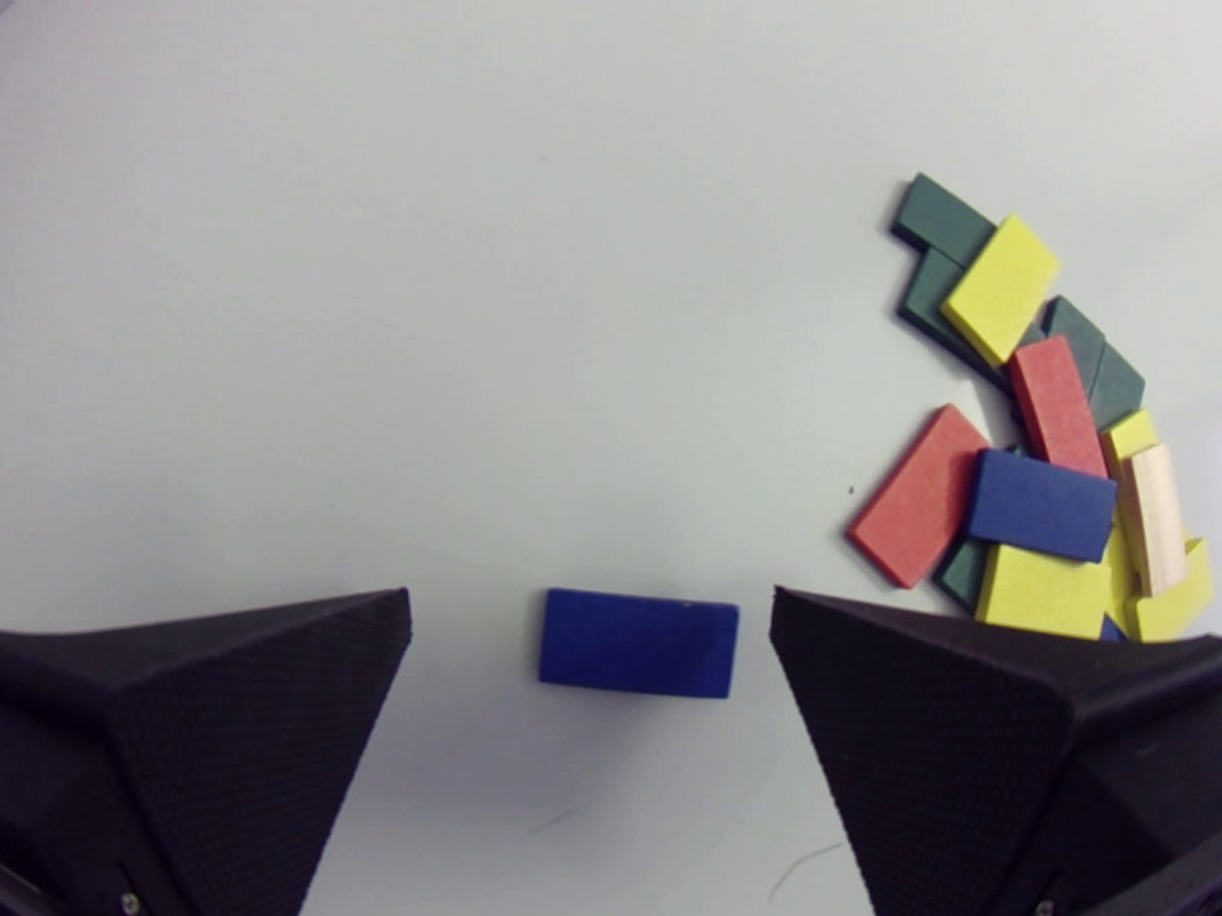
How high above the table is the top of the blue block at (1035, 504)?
0.7 inches
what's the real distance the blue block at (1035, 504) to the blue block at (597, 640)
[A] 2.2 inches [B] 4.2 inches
[B]
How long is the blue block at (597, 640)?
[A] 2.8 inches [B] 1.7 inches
[B]
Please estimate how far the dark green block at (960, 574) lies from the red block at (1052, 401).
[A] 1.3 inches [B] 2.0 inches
[B]
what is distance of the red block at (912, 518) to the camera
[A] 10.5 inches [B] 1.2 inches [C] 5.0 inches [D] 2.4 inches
[C]
